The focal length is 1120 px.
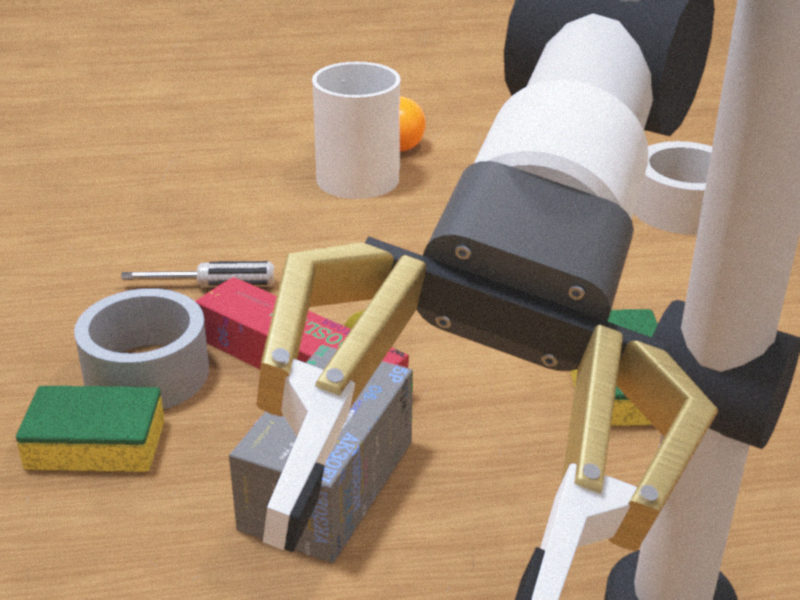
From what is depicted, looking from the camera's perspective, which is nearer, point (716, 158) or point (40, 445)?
point (716, 158)

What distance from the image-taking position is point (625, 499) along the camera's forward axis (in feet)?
0.910

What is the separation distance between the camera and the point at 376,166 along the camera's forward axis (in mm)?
1096

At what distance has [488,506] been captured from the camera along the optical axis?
2.483ft

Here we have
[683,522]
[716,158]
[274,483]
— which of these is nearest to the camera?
[716,158]

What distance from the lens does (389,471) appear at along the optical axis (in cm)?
77.7

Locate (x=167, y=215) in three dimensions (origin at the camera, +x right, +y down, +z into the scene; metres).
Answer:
(-0.225, -0.082, 1.080)

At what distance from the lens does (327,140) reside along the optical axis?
1.086 metres

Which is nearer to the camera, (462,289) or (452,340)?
(462,289)

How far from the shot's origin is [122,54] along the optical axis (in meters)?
1.418

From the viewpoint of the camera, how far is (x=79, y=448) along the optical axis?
76.9cm

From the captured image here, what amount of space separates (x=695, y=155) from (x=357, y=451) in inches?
22.20

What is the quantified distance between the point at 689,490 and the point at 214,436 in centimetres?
36.9

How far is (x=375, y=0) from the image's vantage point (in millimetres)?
1592

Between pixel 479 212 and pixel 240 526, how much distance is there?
18.13 inches

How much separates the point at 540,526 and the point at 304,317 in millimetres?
473

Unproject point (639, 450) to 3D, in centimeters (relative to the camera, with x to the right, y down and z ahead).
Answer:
(17.2, 10.8, 80.5)
